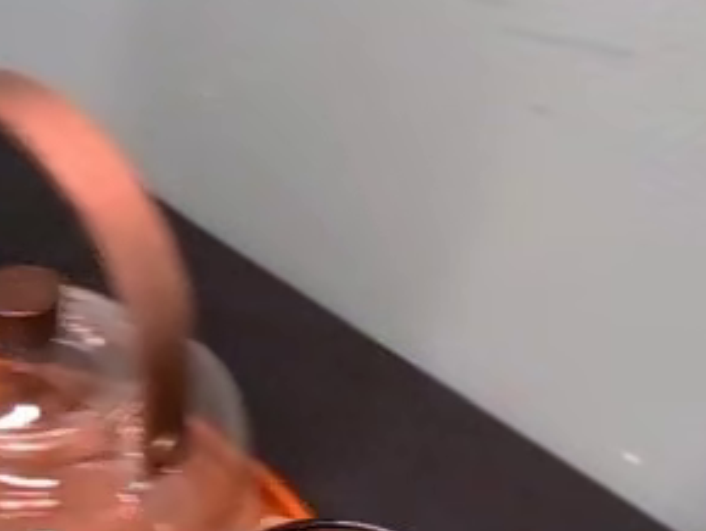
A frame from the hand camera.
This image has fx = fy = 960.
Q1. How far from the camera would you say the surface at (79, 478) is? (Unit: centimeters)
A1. Somewhere near 27.8 cm.

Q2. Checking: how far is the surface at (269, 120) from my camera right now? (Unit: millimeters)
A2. About 504 mm.

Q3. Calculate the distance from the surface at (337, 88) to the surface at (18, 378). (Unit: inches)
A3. It's about 9.0 in.

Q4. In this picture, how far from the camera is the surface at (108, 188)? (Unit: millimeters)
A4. About 241 mm from the camera.

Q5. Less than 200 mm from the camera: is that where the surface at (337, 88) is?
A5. nope

